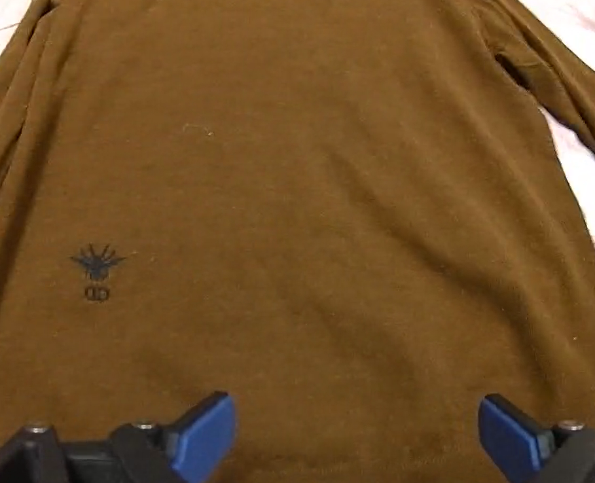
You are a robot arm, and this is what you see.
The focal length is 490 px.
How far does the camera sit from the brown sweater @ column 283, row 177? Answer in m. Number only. 0.281
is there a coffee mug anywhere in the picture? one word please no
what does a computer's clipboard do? it temporarily holds stuff you copy or cut so you can paste it somewhere else.
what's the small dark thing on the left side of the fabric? it's a small embroidered design that looks a bit like a bee or other insect.
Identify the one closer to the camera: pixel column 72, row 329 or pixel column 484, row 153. pixel column 72, row 329
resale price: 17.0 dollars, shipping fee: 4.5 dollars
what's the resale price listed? 17.0 dollars
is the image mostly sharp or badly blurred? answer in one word sharp
